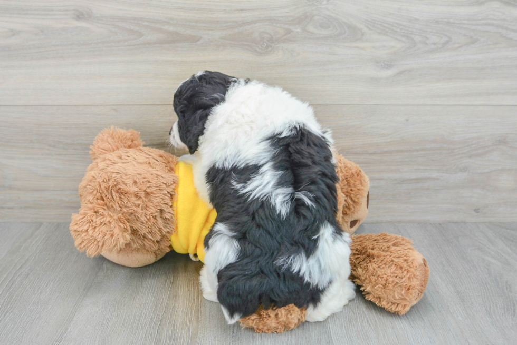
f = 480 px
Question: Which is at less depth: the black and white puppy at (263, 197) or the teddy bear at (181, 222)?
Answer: black and white puppy

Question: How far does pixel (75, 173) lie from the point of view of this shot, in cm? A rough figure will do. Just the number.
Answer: 72

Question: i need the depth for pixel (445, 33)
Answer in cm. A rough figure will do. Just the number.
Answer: 66

